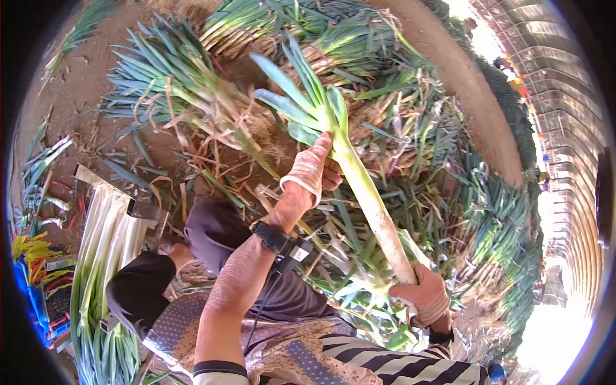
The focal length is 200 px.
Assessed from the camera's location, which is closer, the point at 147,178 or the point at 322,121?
the point at 322,121

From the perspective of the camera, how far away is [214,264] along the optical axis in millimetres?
285

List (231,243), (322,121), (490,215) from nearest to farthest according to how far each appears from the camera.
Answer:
(231,243) → (322,121) → (490,215)

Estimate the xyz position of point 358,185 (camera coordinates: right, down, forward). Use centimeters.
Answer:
(7.3, -1.8, 29.2)

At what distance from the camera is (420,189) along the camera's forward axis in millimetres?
1015

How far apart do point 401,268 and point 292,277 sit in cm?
19.3

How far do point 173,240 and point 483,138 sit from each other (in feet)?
10.23

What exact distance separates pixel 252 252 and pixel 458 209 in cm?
153.6

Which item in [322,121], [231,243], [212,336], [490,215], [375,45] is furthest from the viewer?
[490,215]

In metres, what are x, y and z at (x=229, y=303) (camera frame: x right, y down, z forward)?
(-0.114, 0.150, 0.237)

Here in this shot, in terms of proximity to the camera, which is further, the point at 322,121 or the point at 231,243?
the point at 322,121

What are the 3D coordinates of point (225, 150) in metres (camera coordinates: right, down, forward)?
(-0.332, -0.185, 0.712)

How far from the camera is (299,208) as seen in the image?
0.979ft

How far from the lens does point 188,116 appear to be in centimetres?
61.4

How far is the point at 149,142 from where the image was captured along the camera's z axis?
594 mm

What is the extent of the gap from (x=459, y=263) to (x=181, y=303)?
1652mm

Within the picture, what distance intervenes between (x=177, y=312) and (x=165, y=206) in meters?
0.47

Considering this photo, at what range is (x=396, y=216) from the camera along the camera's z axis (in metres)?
0.82

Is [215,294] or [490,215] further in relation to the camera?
[490,215]

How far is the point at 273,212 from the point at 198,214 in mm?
119

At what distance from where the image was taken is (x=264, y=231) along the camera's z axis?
278 millimetres

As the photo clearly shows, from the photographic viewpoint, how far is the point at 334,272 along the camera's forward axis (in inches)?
29.37

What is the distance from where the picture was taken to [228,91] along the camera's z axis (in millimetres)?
650
